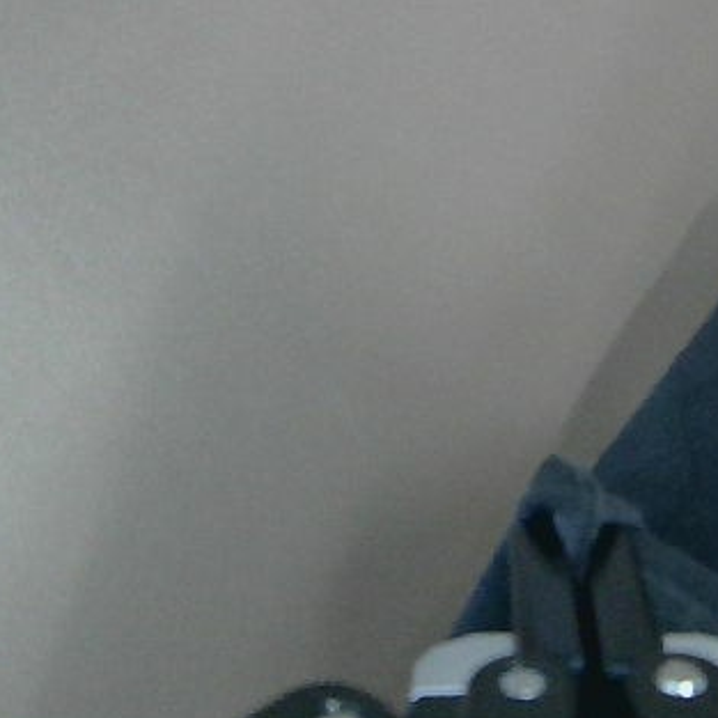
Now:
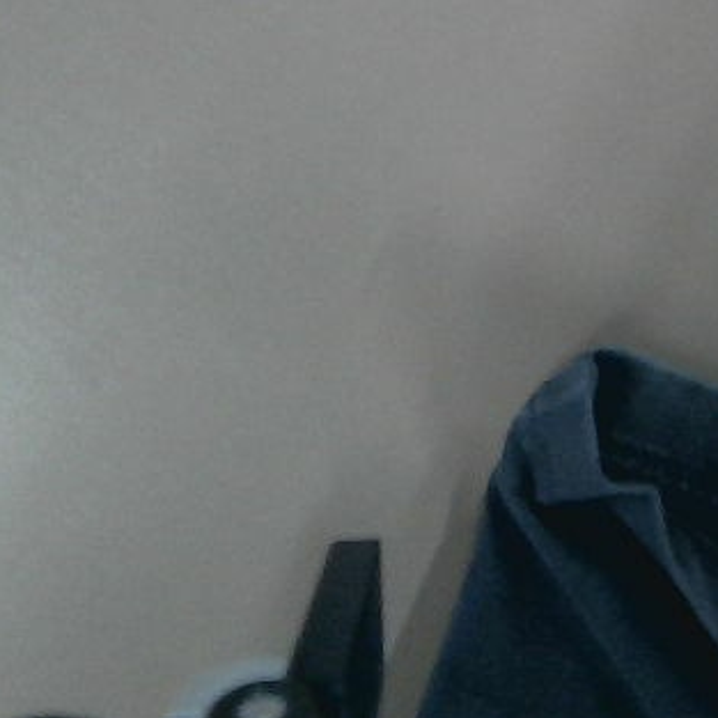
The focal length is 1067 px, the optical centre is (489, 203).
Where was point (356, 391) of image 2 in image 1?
[281, 320]
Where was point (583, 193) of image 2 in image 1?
[496, 145]
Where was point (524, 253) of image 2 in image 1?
[439, 198]
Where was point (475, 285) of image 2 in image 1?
[394, 227]
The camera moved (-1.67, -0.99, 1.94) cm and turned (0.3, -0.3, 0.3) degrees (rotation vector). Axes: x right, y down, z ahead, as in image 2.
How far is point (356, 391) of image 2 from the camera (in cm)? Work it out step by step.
Match in image 1: (281, 320)
Lens distortion: small
With the camera's turn undone = (281, 320) rotated by (-0.3, 0.3, -0.3) degrees = (287, 327)
Disparity in x = 287 - 356 = -69 px
Pixels from centre = 287 - 489 = -202 px
Depth = (focal length * move right - pixels from centre * move ahead) / disparity = (1067 * (-1.67) - (-202) * 1.94) / (-69) = (-1781.89 - (-391.88)) / (-69) = -1390.01 / (-69) = 20.1 cm
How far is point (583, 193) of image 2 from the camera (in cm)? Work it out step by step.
Match in image 1: (496, 145)
Lens distortion: small
With the camera's turn undone = (496, 145) rotated by (-0.3, 0.3, -0.3) degrees = (501, 151)
Disparity in x = 501 - 583 = -82 px
Pixels from centre = 501 - 489 = 12 px
Depth = (focal length * move right - pixels from centre * move ahead) / disparity = (1067 * (-1.67) - 12 * 1.94) / (-82) = (-1781.89 - 23.28) / (-82) = -1805.17 / (-82) = 22.0 cm
